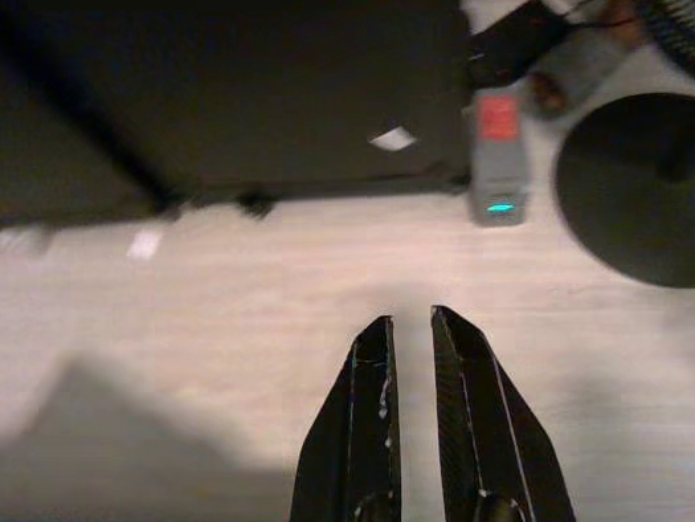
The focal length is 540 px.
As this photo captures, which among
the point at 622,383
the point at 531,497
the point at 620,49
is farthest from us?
the point at 620,49

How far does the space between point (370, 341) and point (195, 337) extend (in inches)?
30.08

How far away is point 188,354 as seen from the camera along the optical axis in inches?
31.92

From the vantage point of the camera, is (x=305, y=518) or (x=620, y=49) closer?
(x=305, y=518)

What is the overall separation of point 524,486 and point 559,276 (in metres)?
0.725

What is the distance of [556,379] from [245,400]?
41.9cm

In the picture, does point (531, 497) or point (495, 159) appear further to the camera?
point (495, 159)

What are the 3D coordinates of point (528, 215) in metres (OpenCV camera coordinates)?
(0.270, -0.068, 0.791)

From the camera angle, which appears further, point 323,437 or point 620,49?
point 620,49

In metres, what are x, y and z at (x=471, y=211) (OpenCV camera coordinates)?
(0.189, -0.075, 0.811)

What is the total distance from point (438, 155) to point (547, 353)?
0.295 m

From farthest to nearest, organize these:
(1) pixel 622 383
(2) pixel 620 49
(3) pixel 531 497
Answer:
1. (2) pixel 620 49
2. (1) pixel 622 383
3. (3) pixel 531 497

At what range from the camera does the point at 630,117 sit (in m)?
0.805

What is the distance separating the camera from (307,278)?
0.822 meters

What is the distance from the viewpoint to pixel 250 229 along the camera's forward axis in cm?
87.7

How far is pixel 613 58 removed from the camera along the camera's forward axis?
823 mm

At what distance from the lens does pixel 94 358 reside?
839mm

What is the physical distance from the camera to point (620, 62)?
83.7cm

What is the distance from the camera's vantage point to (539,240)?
30.27 inches

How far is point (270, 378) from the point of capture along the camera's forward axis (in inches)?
30.31

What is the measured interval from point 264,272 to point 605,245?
502 mm

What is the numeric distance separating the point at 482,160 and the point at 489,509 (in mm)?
688

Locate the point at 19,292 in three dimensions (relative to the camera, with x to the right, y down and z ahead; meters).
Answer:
(-0.539, 0.051, 0.910)
